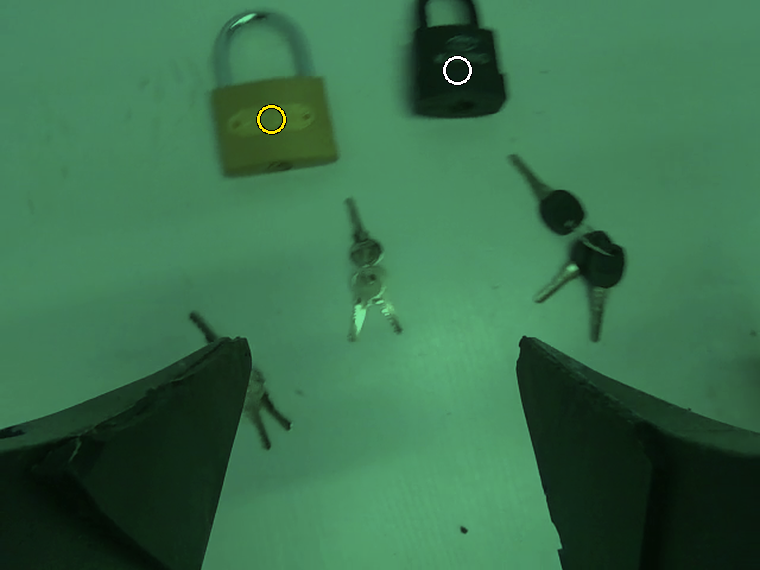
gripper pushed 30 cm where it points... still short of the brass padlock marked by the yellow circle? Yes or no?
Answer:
no
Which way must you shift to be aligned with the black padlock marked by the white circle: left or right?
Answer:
right
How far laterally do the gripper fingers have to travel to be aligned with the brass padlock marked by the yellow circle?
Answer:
6.5 cm left
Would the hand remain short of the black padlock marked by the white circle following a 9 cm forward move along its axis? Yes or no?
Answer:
yes
